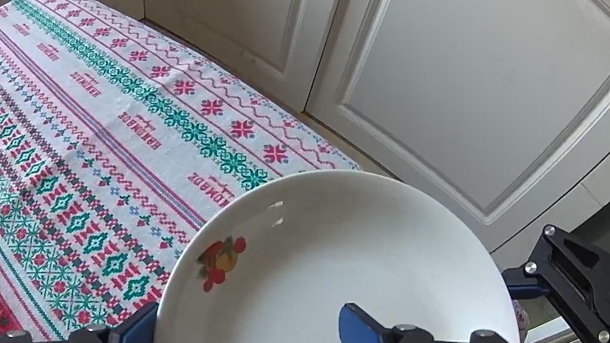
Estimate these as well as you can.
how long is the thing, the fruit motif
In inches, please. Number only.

1.0

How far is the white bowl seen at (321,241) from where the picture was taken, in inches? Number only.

7.1

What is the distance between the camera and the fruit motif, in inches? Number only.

6.4

